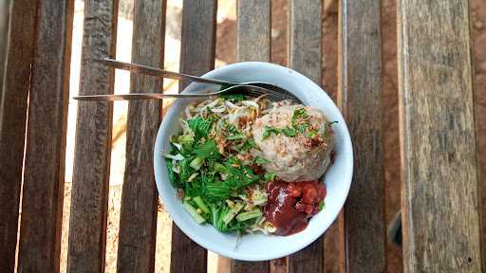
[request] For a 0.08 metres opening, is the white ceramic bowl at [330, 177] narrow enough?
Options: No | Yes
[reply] No
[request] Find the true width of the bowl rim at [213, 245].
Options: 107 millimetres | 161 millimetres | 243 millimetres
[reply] 161 millimetres
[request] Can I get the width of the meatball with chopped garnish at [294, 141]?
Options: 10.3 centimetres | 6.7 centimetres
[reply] 6.7 centimetres
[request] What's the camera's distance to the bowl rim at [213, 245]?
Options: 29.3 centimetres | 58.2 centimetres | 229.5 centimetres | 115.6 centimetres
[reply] 58.2 centimetres
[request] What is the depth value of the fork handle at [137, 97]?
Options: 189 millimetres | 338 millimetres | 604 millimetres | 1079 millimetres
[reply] 604 millimetres
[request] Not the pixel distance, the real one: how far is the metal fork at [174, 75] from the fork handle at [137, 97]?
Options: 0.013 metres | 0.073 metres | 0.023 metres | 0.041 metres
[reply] 0.041 metres
